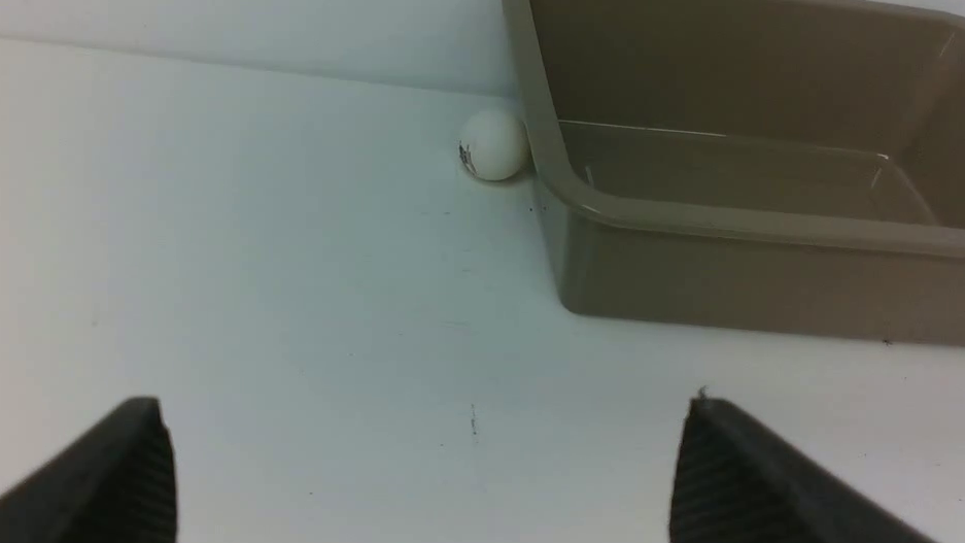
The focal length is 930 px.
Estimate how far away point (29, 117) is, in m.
0.512
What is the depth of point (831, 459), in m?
0.413
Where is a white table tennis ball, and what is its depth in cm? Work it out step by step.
Pixel: (493, 139)
Endpoints: (493, 109), (493, 180)
Size in pixels = 180 - 109 = 71 px
Physical size ≈ 3.9 cm
Depth = focal length * physical size / size in pixels = 930 * 3.9 / 71 = 51.1 cm
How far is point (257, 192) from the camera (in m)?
0.494
